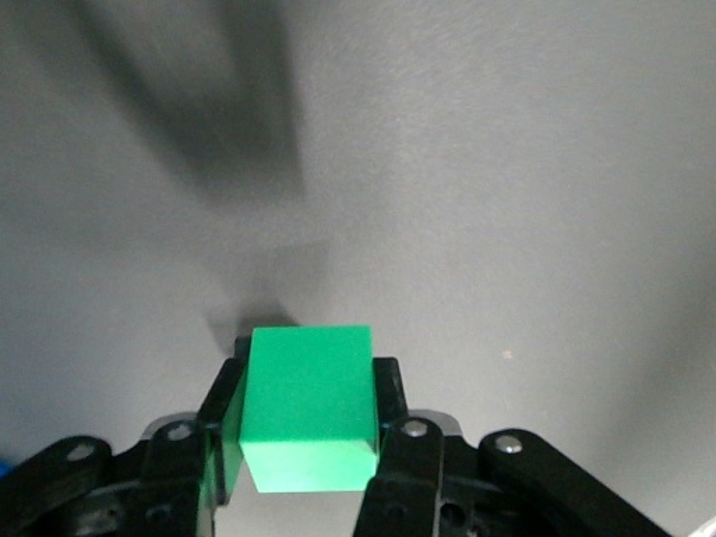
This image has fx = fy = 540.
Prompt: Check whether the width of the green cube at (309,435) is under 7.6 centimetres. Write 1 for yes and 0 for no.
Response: 1

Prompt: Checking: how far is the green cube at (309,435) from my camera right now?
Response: Around 13.3 centimetres.

